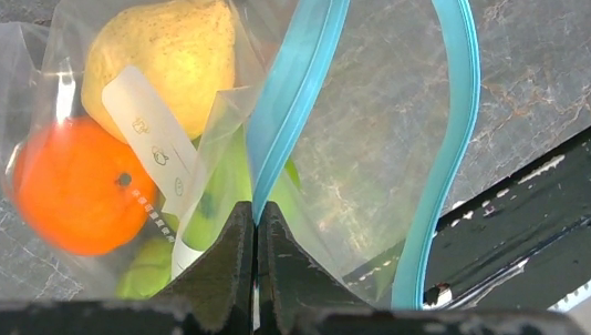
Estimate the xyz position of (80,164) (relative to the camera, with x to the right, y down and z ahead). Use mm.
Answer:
(-109, -1, 235)

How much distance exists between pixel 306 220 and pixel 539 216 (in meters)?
0.198

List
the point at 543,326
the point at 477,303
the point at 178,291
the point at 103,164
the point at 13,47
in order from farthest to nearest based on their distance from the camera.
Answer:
the point at 477,303
the point at 13,47
the point at 103,164
the point at 178,291
the point at 543,326

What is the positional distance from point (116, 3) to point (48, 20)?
4.1cm

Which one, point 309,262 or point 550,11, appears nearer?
point 309,262

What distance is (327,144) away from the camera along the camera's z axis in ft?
1.100

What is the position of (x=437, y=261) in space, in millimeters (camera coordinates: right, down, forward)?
(108, 72, 378)

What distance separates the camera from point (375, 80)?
1.109ft

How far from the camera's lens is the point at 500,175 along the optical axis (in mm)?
382

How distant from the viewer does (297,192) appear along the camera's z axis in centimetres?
33.4

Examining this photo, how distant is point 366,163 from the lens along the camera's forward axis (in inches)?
13.65

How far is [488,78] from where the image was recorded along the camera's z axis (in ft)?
1.195

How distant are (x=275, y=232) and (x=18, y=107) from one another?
230mm

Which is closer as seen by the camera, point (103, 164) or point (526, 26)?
point (103, 164)

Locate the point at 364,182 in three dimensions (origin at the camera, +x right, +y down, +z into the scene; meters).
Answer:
(0.049, 0.010, 0.349)

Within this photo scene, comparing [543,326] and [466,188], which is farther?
[466,188]

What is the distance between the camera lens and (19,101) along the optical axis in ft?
0.895

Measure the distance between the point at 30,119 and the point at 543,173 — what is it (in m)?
0.377

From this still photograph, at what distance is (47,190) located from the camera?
0.771 ft

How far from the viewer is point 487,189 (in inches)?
15.11

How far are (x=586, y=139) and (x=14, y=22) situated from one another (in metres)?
0.427

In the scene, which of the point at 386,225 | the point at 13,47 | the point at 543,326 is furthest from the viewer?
the point at 386,225

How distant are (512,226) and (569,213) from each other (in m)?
0.054
